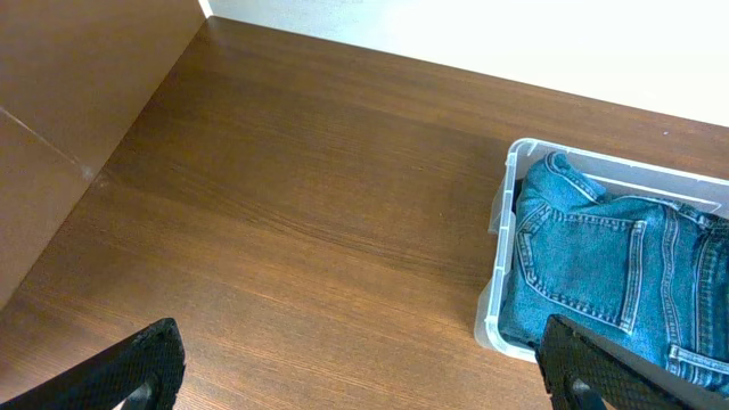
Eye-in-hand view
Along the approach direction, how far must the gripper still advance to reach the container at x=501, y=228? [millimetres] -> Roughly 313 mm.
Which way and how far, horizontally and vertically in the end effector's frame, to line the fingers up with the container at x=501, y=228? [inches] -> Shift 6.3 in to the right and 5.7 in down.
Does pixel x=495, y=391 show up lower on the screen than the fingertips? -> Yes.
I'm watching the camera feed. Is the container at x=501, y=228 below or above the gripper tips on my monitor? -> The container at x=501, y=228 appears above the gripper tips in the image.
